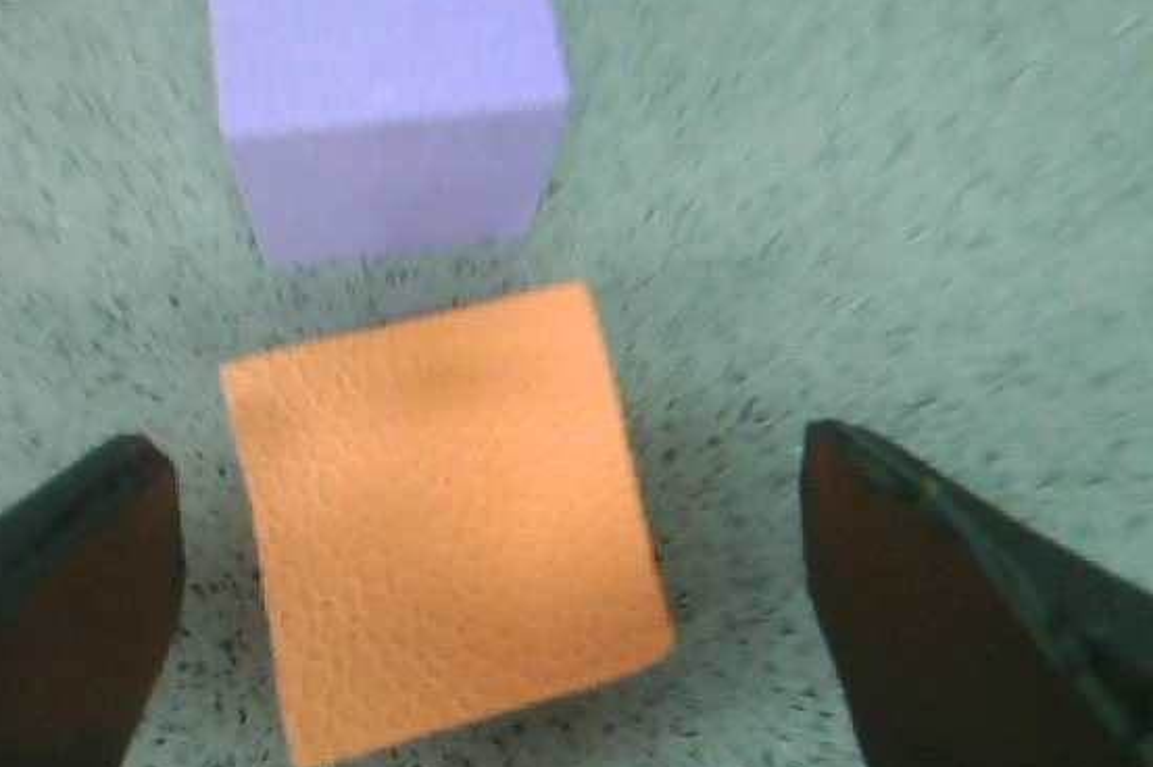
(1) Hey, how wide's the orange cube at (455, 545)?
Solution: 5.6 centimetres wide.
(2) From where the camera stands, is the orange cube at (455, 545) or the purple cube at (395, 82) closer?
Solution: The orange cube, I think.
